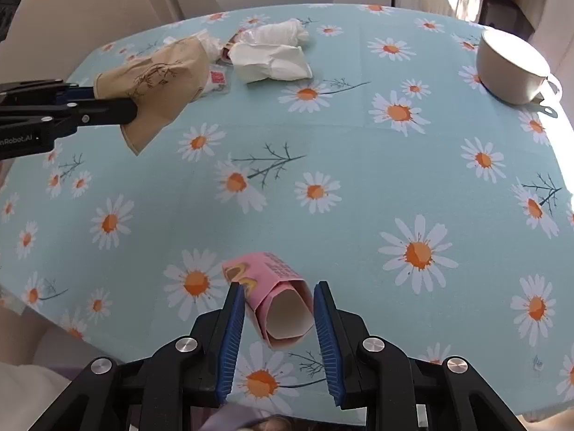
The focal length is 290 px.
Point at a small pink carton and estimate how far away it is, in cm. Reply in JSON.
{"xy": [279, 297], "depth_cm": 12.7}
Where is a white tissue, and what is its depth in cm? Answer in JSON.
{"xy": [255, 62], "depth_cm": 29.1}
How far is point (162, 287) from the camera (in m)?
0.236
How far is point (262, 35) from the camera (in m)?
0.314
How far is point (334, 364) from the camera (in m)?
0.076
